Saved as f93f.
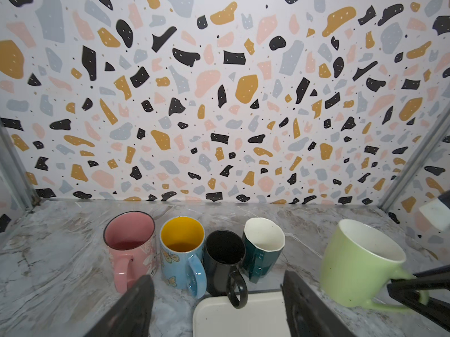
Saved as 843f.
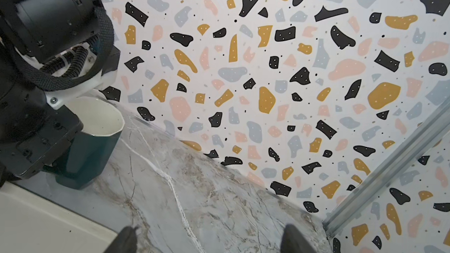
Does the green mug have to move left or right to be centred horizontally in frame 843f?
Right.
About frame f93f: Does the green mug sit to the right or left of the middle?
Right.
